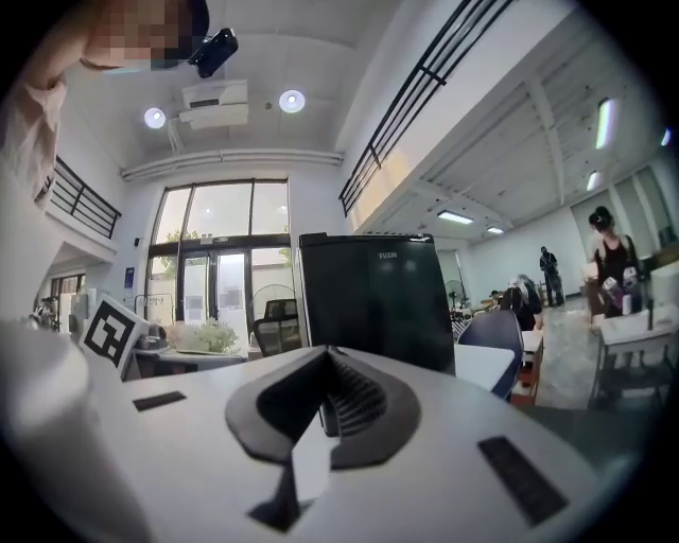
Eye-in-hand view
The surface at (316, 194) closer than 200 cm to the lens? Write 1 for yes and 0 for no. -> 0
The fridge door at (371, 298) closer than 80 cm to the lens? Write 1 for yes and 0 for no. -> 1
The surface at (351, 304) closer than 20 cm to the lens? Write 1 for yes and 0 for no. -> 0
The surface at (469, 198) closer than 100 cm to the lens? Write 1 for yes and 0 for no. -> 0
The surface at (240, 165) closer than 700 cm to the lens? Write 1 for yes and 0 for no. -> 1
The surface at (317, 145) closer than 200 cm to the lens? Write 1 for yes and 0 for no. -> 0
